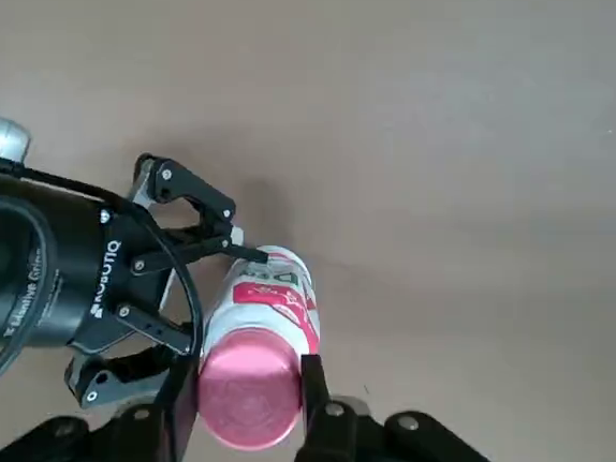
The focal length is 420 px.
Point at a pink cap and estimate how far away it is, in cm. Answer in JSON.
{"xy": [249, 378], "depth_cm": 14.5}
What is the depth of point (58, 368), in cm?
35.9
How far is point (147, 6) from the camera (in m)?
0.33
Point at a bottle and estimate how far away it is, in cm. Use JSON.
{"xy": [264, 325], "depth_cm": 16.3}
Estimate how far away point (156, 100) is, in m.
0.33
